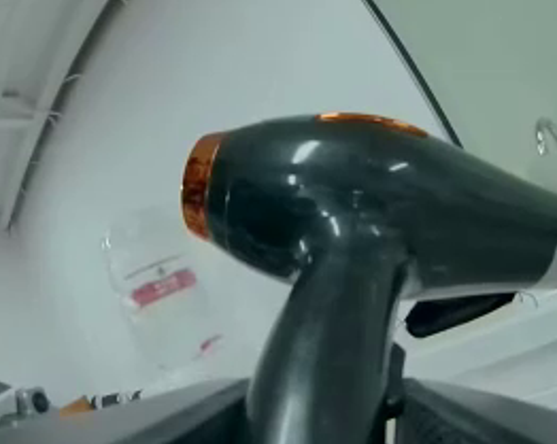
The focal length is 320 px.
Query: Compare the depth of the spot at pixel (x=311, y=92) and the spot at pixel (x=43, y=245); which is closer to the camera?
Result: the spot at pixel (x=311, y=92)
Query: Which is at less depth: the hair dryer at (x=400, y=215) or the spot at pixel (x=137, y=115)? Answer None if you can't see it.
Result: the hair dryer at (x=400, y=215)
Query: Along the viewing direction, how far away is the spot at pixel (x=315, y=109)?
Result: 101.6 cm
